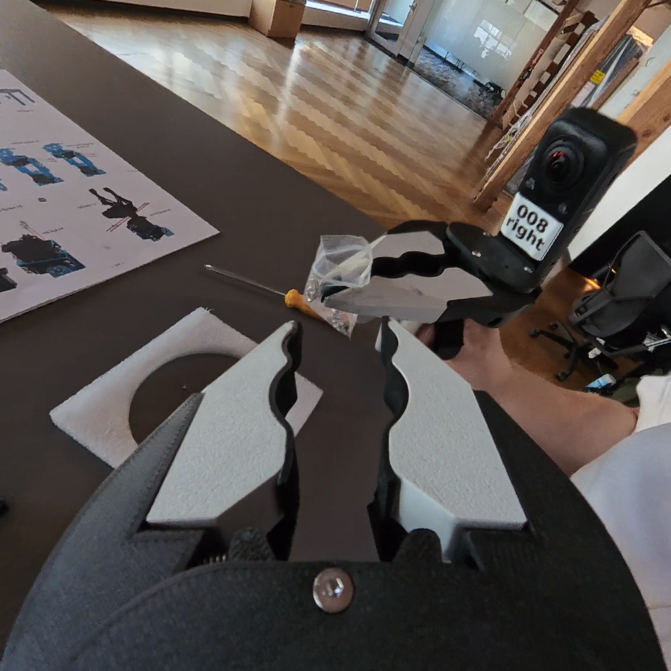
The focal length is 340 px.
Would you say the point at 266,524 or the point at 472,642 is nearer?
the point at 472,642

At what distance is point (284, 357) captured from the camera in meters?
0.107

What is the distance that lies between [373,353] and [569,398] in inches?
7.39

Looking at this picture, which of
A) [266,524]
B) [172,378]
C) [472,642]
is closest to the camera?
[472,642]

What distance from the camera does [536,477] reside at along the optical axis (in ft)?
0.222

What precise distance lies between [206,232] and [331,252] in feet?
0.775

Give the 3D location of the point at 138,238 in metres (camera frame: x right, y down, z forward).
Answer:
(-0.169, -0.083, 0.301)

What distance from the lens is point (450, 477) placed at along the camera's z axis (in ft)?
0.224

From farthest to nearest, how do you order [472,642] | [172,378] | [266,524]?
[172,378]
[266,524]
[472,642]

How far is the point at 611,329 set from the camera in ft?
7.390

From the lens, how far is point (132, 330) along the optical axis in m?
0.244

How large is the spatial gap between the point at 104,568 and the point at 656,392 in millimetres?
373

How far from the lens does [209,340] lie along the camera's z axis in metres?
0.251

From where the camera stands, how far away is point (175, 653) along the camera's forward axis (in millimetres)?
42

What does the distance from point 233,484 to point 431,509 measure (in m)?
0.040

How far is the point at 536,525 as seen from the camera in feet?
0.195

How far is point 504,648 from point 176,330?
246 millimetres

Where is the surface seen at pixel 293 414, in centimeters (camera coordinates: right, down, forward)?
(-3.0, 5.7, 23.9)

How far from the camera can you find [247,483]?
6.9 centimetres

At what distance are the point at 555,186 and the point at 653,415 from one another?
211 millimetres

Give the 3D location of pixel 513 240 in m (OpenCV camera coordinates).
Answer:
(0.127, -0.067, 0.243)

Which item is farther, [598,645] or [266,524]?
[266,524]

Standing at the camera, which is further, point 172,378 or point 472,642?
point 172,378
